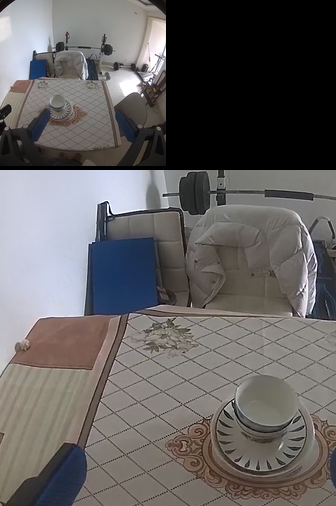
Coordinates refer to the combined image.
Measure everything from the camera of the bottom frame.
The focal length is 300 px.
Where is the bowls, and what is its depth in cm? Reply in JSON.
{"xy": [264, 412], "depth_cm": 51.9}
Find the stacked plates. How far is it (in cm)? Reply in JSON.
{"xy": [263, 451], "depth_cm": 56.2}
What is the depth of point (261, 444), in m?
0.573
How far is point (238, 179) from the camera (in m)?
2.061
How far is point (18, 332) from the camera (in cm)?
84.3
